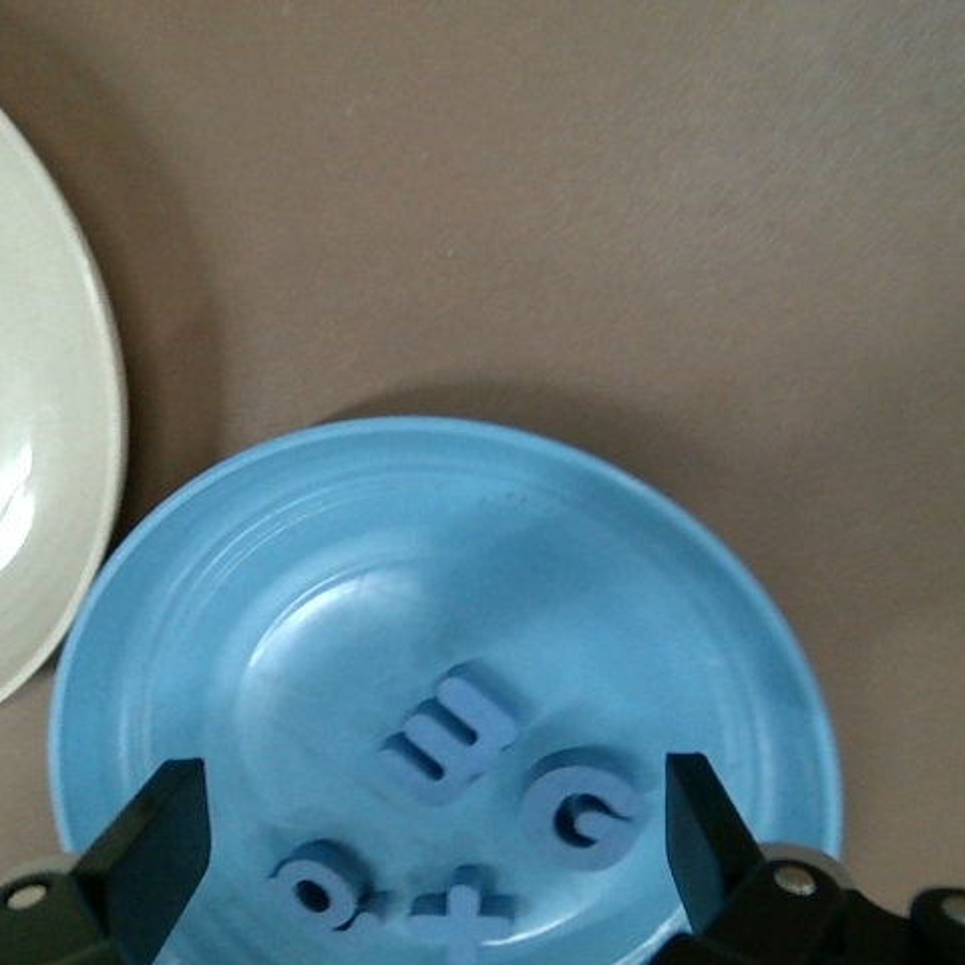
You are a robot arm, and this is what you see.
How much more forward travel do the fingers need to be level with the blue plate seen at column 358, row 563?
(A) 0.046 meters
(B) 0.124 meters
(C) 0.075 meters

A

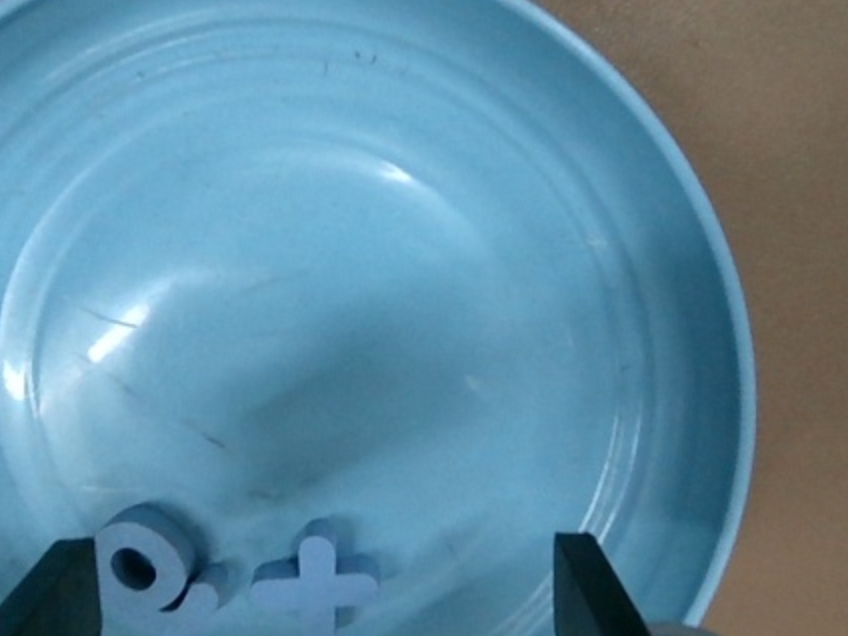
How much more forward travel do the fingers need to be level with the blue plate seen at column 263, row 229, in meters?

0.020 meters

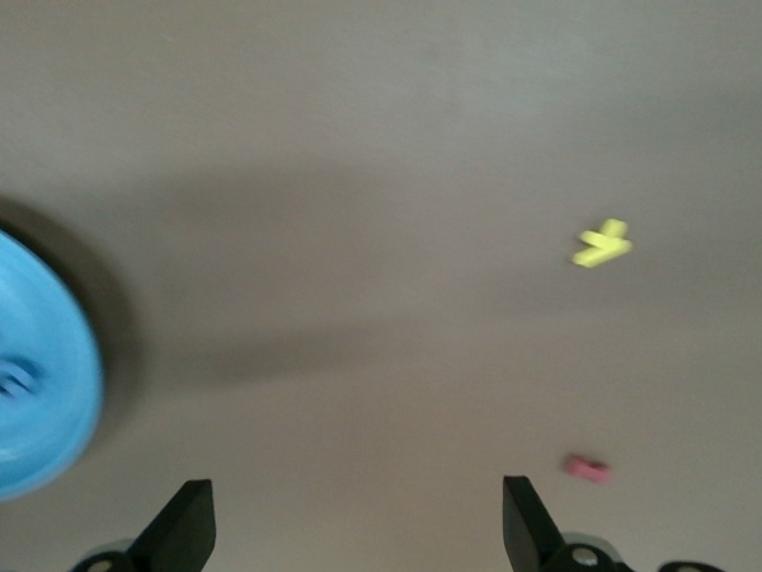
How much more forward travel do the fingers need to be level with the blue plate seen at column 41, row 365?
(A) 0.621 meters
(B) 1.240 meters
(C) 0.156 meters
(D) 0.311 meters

C

